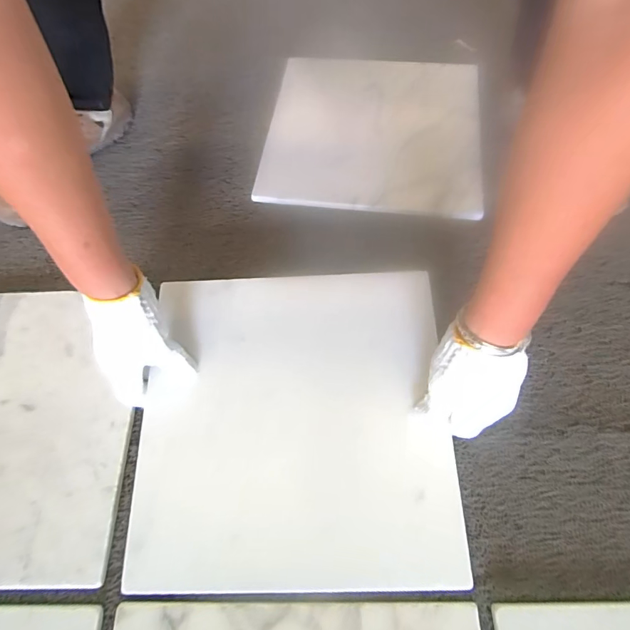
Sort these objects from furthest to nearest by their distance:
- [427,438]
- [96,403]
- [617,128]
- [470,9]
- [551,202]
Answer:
[470,9] → [96,403] → [427,438] → [551,202] → [617,128]

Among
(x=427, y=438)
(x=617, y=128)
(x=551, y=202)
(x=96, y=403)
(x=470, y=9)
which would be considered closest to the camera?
(x=617, y=128)

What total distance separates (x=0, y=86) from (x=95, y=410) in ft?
1.003

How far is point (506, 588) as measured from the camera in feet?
1.155

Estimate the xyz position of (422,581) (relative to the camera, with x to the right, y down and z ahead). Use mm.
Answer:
(92, 226, 352)

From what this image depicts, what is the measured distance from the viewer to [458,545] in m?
0.357

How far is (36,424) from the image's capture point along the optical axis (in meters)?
0.432

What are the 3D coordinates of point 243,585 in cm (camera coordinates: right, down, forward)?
(-6.1, 23.2, 35.5)

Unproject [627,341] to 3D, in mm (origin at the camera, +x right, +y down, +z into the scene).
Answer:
(335, 28, 444)

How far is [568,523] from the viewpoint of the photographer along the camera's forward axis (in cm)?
36.9

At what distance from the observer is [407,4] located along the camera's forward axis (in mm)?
1072

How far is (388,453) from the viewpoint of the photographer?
0.395 meters

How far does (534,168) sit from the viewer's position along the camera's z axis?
241mm

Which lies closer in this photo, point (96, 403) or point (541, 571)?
point (541, 571)

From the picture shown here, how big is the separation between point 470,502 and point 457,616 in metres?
0.089

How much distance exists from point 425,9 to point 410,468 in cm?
114.8

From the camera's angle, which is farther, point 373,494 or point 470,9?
point 470,9

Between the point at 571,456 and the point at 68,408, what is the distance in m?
0.508

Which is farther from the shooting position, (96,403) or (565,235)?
(96,403)

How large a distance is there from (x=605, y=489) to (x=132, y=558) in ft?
1.411

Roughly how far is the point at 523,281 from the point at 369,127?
0.424 metres

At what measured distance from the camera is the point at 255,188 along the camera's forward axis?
0.566 m

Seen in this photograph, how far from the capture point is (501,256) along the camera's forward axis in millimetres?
279
